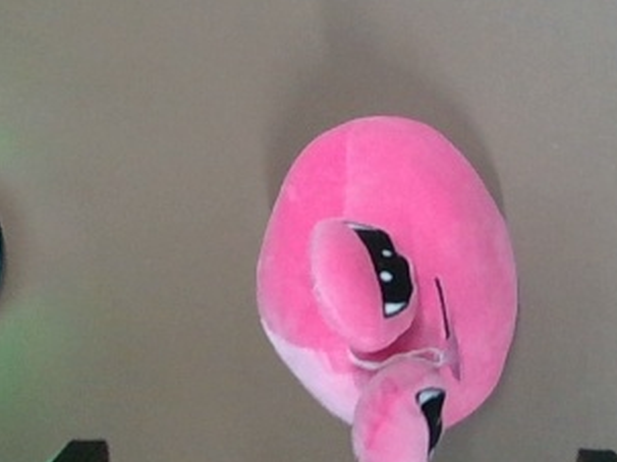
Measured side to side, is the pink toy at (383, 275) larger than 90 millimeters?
Yes.
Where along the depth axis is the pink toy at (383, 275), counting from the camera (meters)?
0.339
